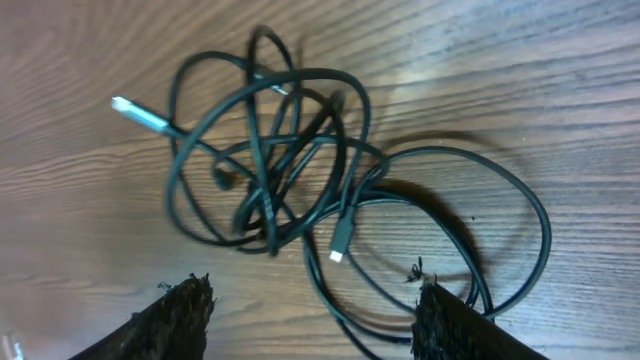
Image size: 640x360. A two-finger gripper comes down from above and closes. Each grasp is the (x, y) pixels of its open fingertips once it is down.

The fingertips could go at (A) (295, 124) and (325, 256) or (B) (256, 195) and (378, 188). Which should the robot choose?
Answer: B

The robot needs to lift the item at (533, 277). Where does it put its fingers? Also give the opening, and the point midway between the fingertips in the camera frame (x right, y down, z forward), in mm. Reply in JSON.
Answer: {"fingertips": [[207, 172], [308, 206]], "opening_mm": 55, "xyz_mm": [-28, 4, 144]}

